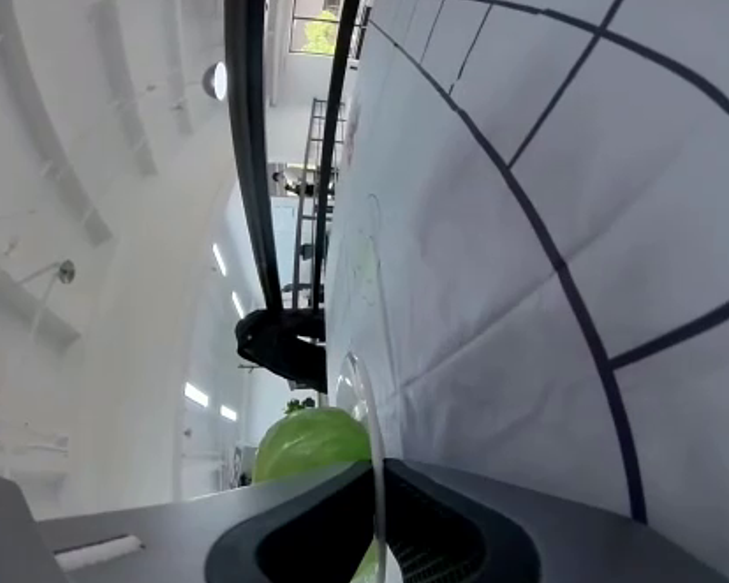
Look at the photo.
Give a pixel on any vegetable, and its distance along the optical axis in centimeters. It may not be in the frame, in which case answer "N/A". (309,442), 11 cm
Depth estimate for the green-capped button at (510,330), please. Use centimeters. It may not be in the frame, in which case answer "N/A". N/A
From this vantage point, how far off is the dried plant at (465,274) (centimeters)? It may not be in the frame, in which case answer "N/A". N/A
